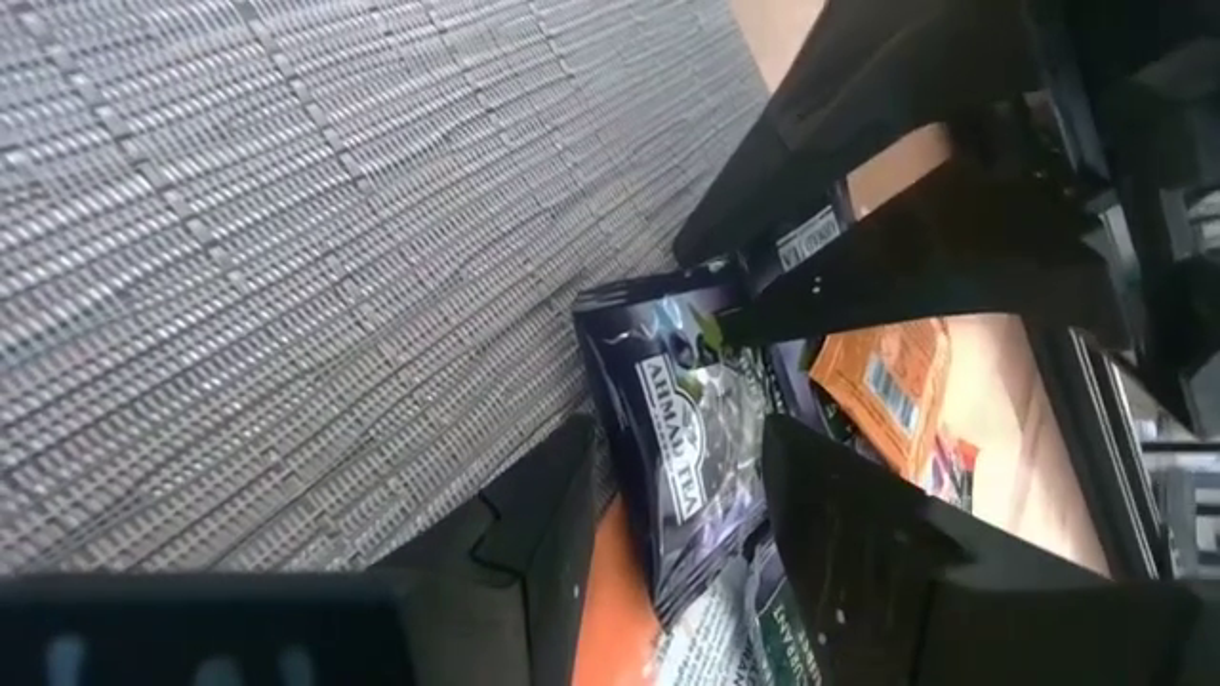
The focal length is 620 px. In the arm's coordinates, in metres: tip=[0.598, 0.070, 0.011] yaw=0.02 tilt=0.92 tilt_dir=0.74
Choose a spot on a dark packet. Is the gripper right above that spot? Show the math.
Dark packet: at (671, 429)
Spot straight below the gripper: (625, 450)
Offset right in the picture ≈ 0.011 m
Offset up in the picture ≈ 0.005 m
Picture right, in the arm's axes = (cos(yaw), sin(yaw)) = (cos(0.02), sin(0.02)) = (1.000, 0.020)
Picture up, in the arm's axes = (-sin(yaw), cos(yaw)) = (-0.020, 1.000)
Move = offset right × picture right + offset up × picture up = 0.011 × (1.000, 0.020) + 0.005 × (-0.020, 1.000) = (0.011, 0.005) m
New position = tip + move = (0.598, 0.070) + (0.011, 0.005) = (0.609, 0.075) m
Length of the move = √(0.011² + 0.005²) = 0.012 m
Lined up (within 0.02 m)? 0.012 < 0.02, so yes
